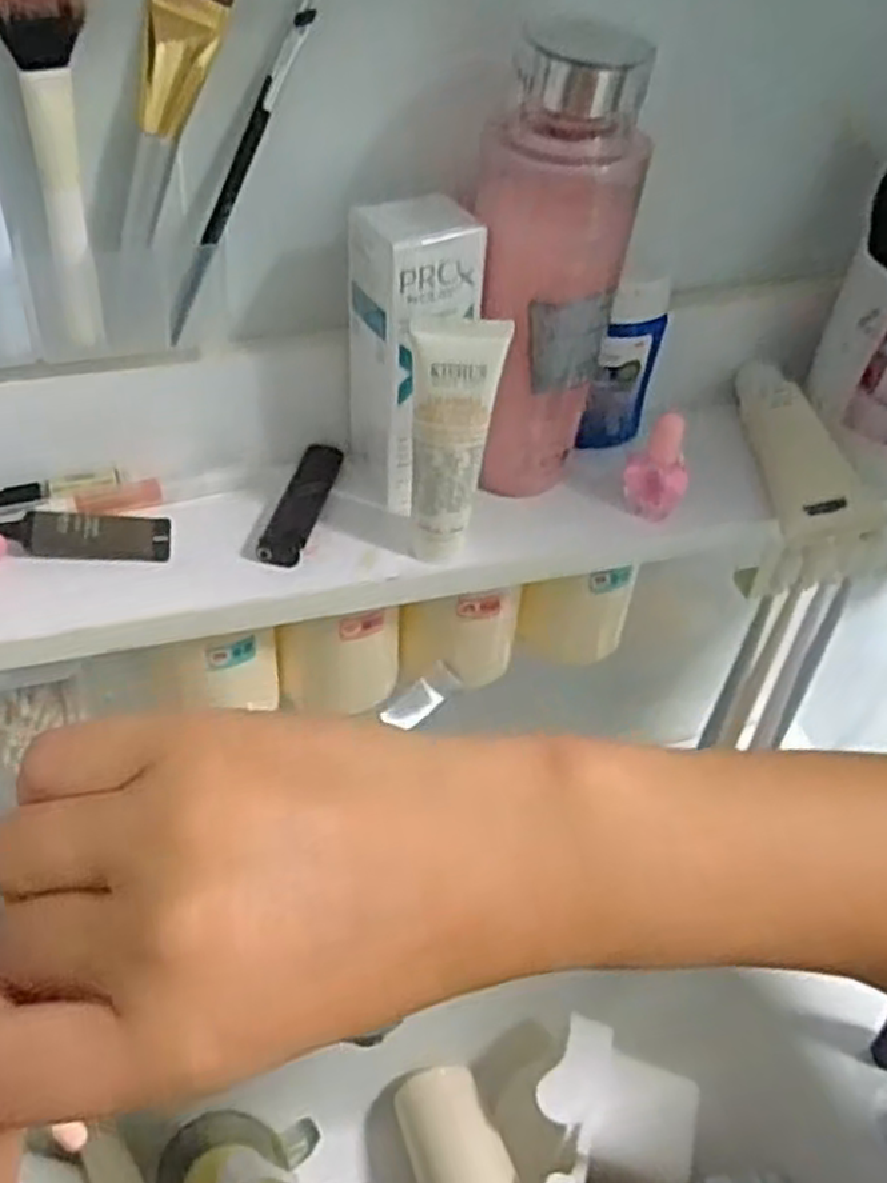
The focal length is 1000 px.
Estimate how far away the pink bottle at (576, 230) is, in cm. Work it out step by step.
Endpoints: (597, 22), (486, 491)
Physical size ≈ 19.6 cm
Size in pixels = √((597 − 486)² + (491 − 22)²) = 482 px
Distance from the camera = focal length × physical size ÷ size in pixels = 1000 × 19.6 ÷ 482 = 40.7 cm
